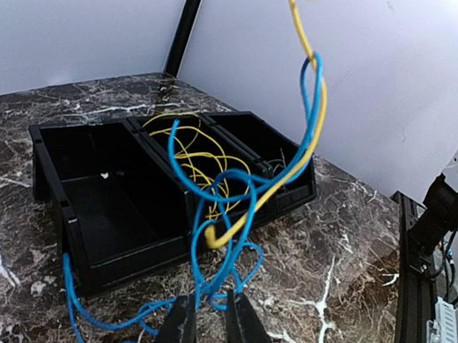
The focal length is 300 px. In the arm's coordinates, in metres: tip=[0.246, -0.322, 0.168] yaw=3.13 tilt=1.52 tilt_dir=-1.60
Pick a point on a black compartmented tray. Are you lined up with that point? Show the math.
Black compartmented tray: at (122, 208)
Spot straight below the gripper: below the picture
Offset right in the picture ≈ -0.054 m
Offset up in the picture ≈ 0.207 m
Picture right, in the arm's axes = (cos(yaw), sin(yaw)) = (cos(3.13), sin(3.13)) = (-1.000, 0.012)
Picture up, in the arm's axes = (-sin(yaw), cos(yaw)) = (-0.012, -1.000)
Move = offset right × picture right + offset up × picture up = -0.054 × (-1.000, 0.012) + 0.207 × (-0.012, -1.000) = (0.052, -0.208) m
New position = tip + move = (0.246, -0.322) + (0.052, -0.208) = (0.298, -0.530) m
Distance to move = √(0.052² + (-0.208)²) = 0.214 m
Lined up (within 0.02 m)? 0.214 ≥ 0.02, so no
